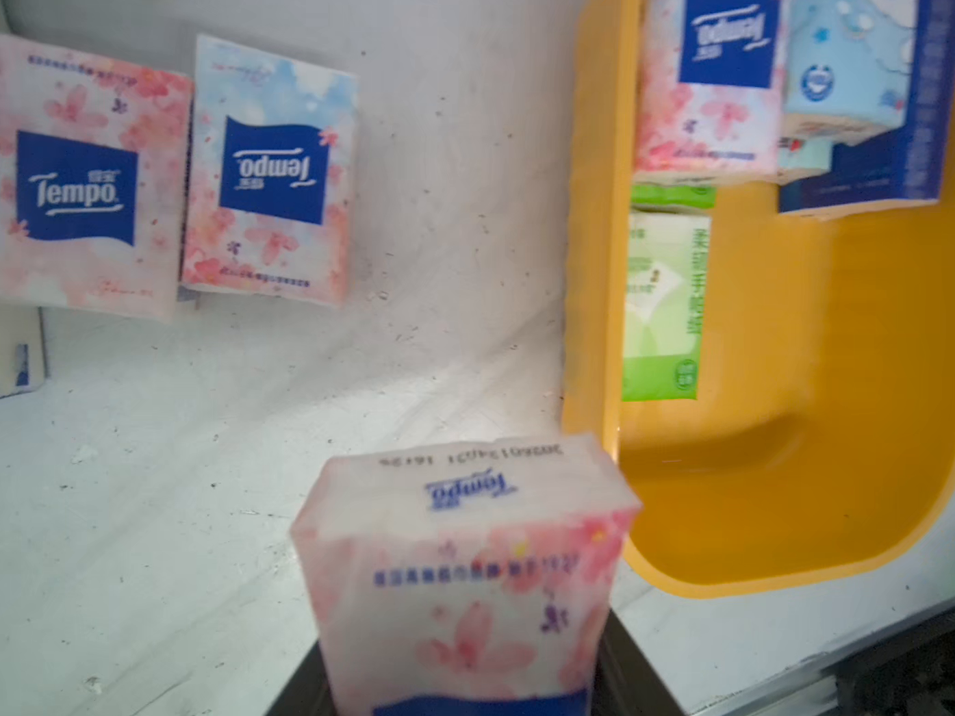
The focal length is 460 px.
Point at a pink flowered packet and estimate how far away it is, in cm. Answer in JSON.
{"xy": [463, 602], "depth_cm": 6.0}
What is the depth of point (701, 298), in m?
0.185
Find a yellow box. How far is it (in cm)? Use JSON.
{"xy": [848, 437], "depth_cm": 21.3}
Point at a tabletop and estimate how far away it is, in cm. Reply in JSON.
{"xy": [135, 543], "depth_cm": 18.4}
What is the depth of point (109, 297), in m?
0.144
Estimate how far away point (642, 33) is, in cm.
14.4
